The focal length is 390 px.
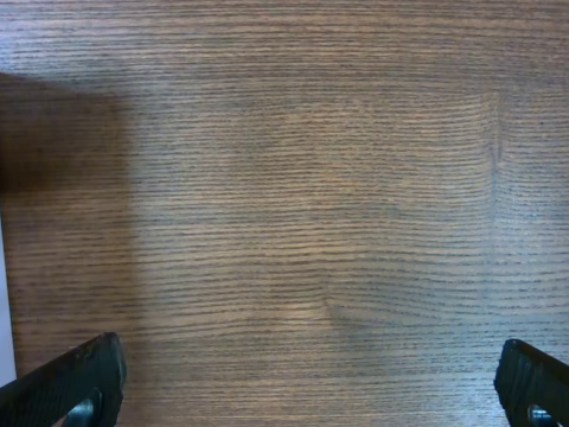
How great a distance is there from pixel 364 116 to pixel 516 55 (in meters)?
0.073

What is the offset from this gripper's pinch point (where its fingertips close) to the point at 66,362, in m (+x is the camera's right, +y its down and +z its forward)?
(-0.051, -0.005, -0.016)

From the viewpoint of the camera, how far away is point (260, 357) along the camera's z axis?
0.174 meters

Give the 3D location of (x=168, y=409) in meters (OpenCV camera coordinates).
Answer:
(-0.052, 0.089, 0.178)

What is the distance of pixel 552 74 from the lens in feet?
0.522

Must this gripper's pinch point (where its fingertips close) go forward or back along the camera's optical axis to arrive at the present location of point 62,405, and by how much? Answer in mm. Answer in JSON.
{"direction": "back", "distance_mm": 19}

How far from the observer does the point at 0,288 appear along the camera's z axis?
17.4cm

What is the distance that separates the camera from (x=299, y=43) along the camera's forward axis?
6.44 inches

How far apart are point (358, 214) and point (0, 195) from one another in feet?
0.506

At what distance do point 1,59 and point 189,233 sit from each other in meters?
0.106

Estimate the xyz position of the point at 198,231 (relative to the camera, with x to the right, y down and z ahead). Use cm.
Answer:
(-3.7, 0.8, 17.1)

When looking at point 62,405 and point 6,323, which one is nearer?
point 62,405

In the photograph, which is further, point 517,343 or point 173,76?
point 173,76

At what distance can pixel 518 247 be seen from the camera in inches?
6.51

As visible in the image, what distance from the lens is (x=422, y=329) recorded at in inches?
6.69

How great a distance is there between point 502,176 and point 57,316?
0.677 feet

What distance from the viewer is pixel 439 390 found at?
0.172 metres

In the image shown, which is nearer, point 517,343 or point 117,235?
point 517,343

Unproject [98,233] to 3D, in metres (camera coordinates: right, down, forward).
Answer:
(-0.080, 0.008, 0.173)

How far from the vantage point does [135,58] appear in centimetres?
16.7

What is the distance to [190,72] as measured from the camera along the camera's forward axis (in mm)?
167

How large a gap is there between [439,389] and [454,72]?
0.470 ft

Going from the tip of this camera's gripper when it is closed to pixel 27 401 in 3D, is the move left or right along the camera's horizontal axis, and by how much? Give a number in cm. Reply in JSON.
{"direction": "left", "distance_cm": 5.1}

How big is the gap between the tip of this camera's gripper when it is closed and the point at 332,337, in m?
0.082

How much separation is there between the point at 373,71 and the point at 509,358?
0.405ft
